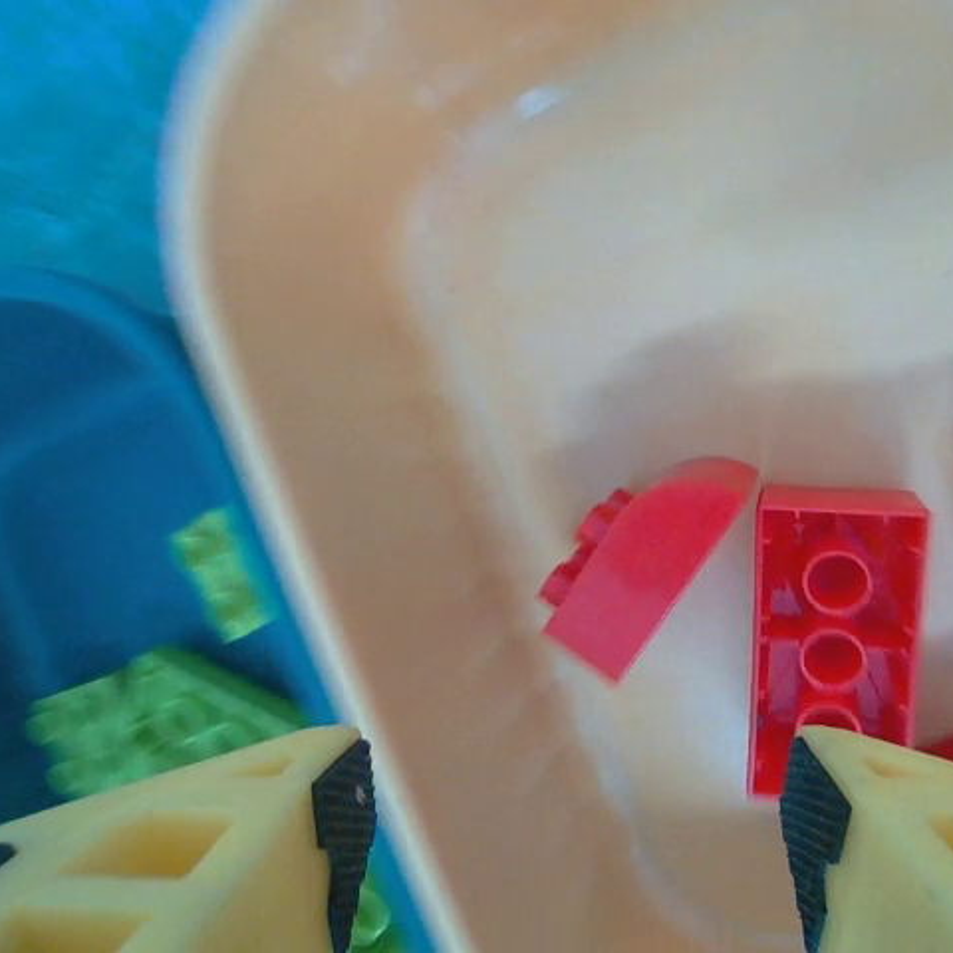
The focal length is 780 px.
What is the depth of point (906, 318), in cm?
15.8
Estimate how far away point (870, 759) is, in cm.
8.0
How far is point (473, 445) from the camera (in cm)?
18.3
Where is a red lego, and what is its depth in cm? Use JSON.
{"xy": [840, 554], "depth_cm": 14.7}
